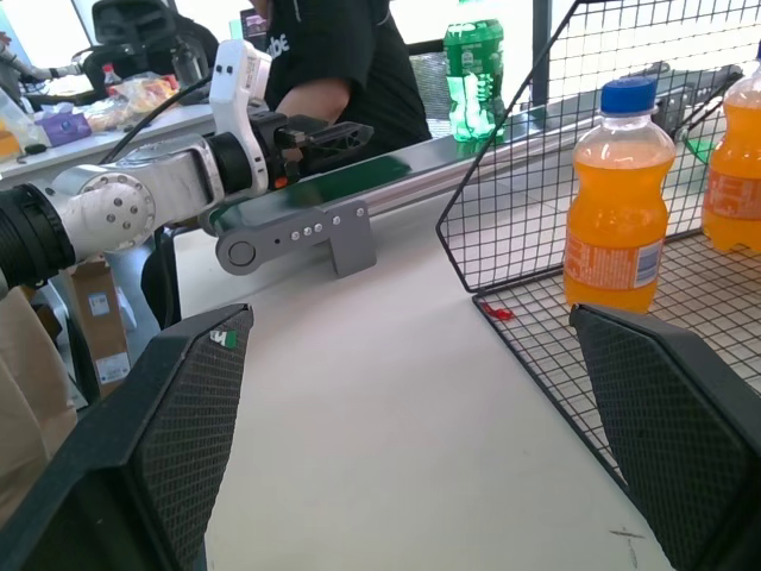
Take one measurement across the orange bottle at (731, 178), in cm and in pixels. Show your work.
Physical size ≈ 12.0 cm
Edges: (731, 87), (731, 246)
Apparent size = 246 - 87 = 159 px
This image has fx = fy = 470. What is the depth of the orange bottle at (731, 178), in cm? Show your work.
Distance from the camera = focal length * physical size / apparent size = 470 * 12.0 / 159 = 35.5 cm
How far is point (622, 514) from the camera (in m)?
0.218
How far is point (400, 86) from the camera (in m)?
0.880
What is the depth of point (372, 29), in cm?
81.0
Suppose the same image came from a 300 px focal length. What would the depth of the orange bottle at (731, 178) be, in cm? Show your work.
Distance from the camera = focal length * physical size / apparent size = 300 * 12.0 / 159 = 22.6 cm
